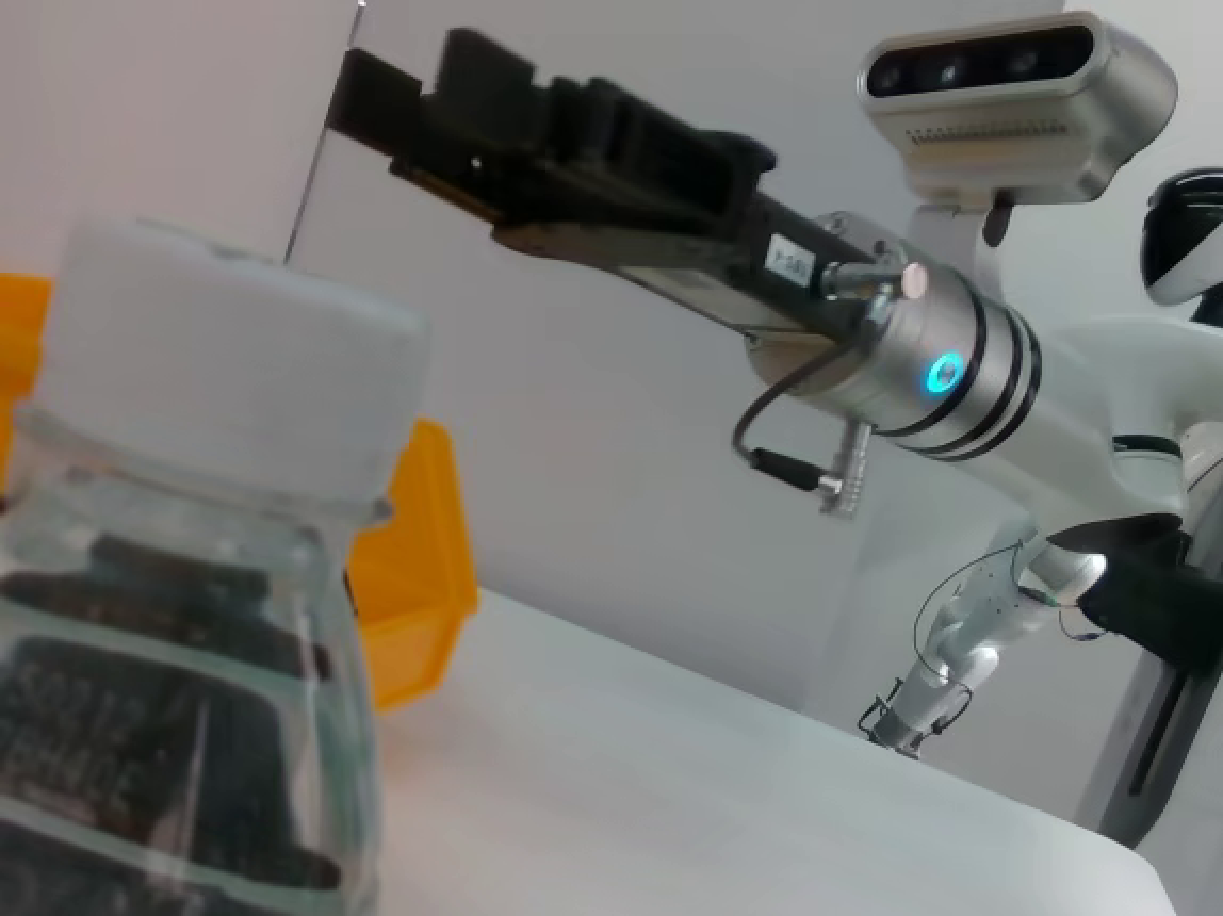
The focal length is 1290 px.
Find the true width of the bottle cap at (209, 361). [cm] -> approximately 1.8 cm
